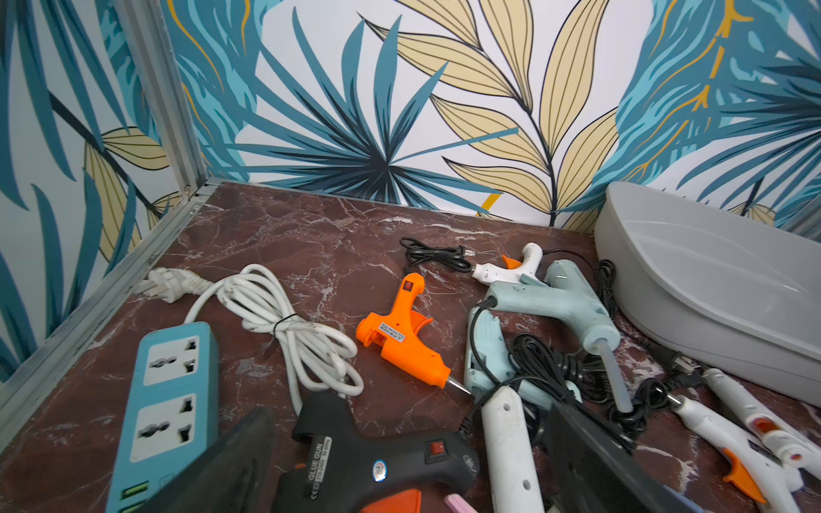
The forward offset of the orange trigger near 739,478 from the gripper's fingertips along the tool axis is 3.6 inches.
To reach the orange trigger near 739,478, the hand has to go right.
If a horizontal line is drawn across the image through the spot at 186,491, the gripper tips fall above it.
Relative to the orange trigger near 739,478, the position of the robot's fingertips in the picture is higher.
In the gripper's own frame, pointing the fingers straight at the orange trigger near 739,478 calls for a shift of 12.4 inches right and 8.4 inches down.
